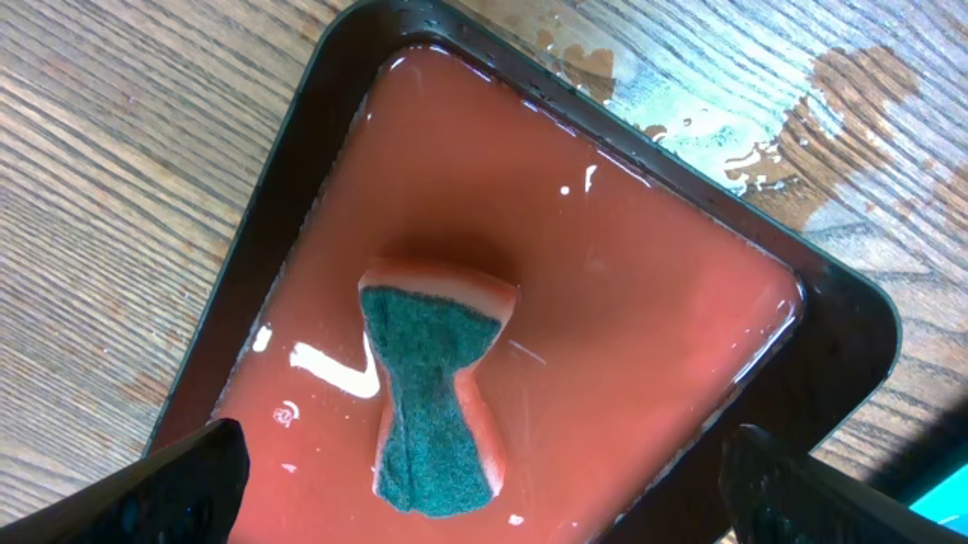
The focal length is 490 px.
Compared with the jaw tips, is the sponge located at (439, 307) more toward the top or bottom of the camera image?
top

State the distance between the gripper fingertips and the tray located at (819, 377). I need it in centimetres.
14.3 centimetres

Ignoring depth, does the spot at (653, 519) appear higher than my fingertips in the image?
no

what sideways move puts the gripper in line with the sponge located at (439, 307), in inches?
left: 0.6 inches

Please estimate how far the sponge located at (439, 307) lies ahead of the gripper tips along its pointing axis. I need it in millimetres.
68 millimetres

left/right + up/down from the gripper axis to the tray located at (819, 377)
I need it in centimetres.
right: 11.9 centimetres, down: 3.7 centimetres

